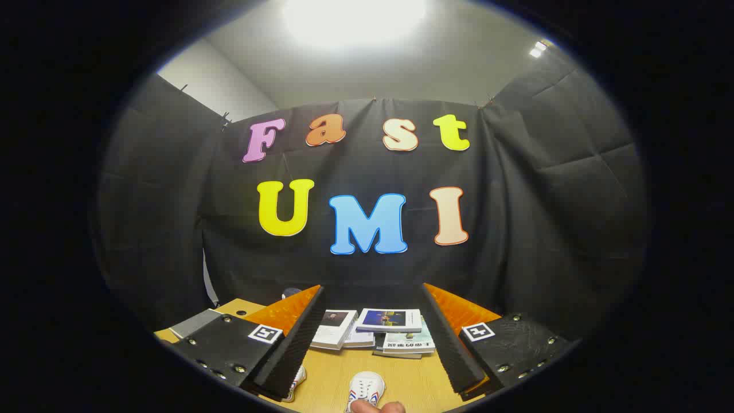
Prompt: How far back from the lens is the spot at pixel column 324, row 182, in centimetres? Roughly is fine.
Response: 90 centimetres

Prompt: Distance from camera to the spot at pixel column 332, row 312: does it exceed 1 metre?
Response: no

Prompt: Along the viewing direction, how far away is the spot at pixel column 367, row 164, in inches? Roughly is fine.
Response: 35 inches

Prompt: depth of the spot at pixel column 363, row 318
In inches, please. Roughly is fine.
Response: 25 inches

